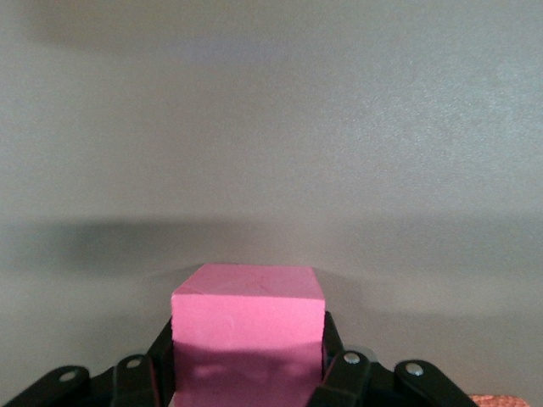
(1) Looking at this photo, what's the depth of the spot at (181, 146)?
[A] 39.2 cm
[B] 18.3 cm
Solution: B
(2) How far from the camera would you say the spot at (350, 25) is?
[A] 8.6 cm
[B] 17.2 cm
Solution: B
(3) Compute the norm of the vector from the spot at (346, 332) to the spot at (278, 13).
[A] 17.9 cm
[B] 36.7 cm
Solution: A
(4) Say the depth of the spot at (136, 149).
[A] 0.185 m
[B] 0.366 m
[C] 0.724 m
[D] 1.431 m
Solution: A
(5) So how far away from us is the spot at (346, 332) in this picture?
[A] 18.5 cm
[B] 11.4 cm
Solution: A
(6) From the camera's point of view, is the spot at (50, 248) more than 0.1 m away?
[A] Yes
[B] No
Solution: A
